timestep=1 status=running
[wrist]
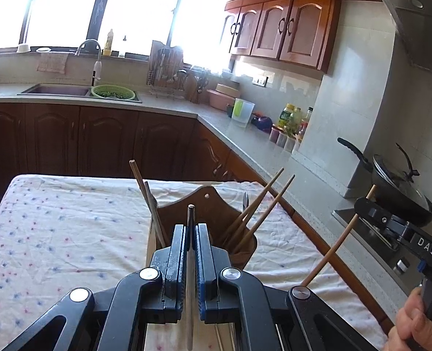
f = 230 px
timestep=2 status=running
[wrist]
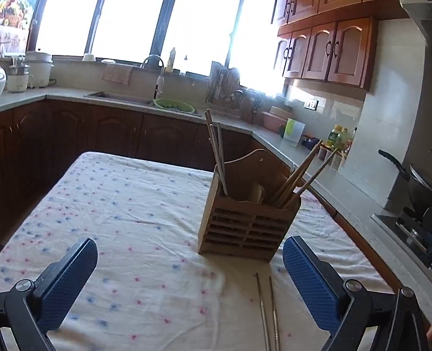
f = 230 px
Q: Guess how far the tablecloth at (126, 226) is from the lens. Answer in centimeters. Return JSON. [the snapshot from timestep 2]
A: {"value_cm": 37.4}
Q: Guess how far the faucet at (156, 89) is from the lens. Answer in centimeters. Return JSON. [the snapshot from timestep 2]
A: {"value_cm": 162.3}
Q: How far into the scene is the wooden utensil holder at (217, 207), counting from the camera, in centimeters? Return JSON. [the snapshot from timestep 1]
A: {"value_cm": 33.4}
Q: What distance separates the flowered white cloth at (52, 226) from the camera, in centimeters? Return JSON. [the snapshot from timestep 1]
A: {"value_cm": 35.6}
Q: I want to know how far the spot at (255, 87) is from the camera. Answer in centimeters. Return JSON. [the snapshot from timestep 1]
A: {"value_cm": 174.5}
